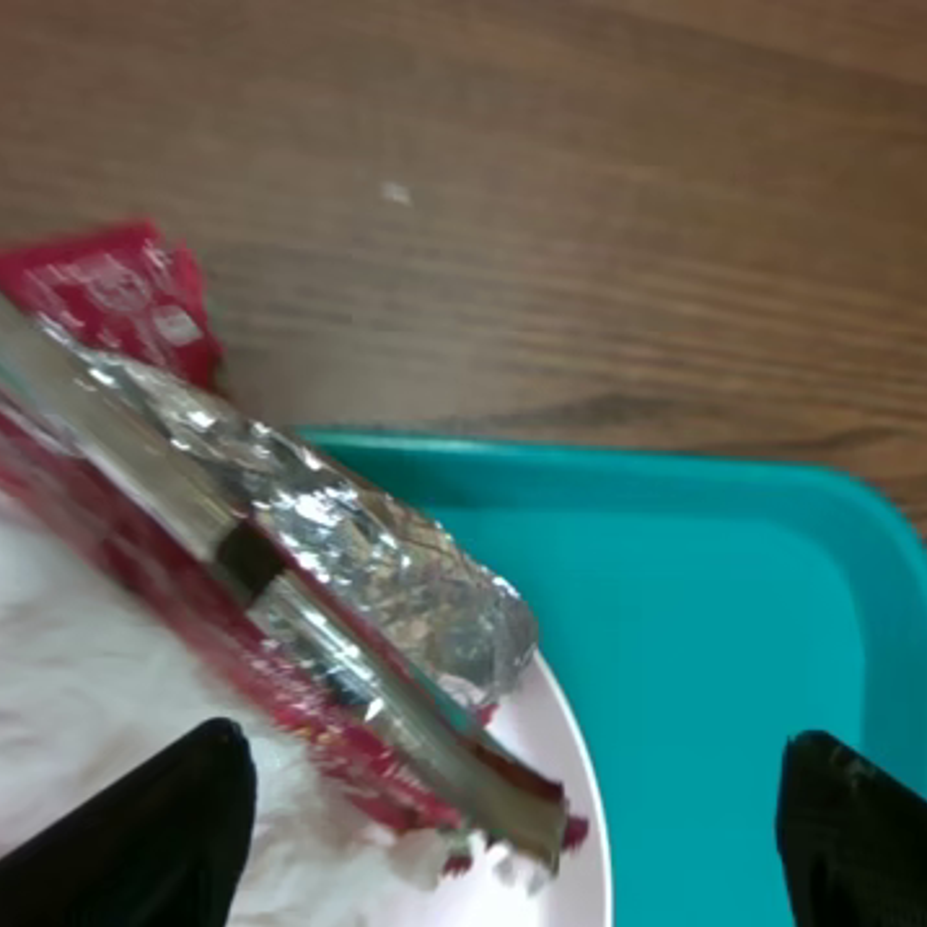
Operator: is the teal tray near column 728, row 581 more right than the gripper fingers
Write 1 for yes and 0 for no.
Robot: 1
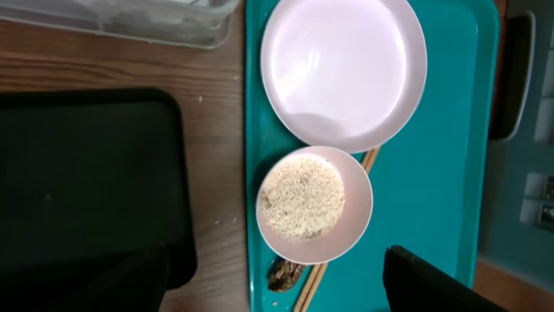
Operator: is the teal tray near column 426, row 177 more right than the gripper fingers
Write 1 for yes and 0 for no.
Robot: 1
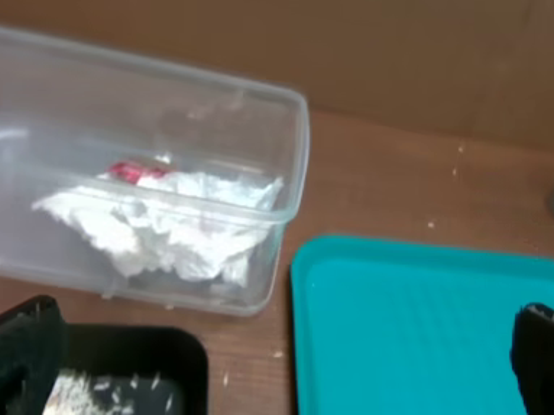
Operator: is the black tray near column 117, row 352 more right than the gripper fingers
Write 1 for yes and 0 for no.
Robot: 0
